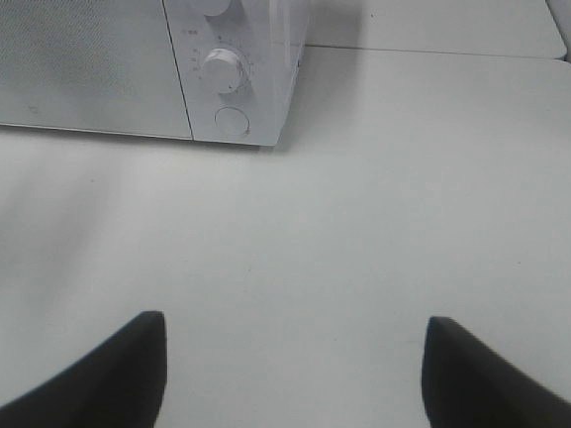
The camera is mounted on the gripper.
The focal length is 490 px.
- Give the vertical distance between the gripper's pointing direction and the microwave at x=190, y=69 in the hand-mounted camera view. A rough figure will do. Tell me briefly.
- A correction of 39 millimeters up.
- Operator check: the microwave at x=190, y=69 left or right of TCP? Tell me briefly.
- left
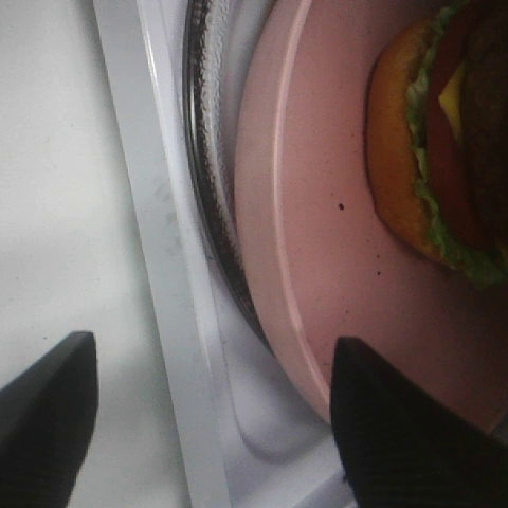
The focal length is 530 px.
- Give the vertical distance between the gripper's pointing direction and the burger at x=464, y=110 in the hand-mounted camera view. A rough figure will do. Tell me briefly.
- A correction of 46 millimeters up.
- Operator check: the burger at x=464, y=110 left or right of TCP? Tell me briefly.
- right
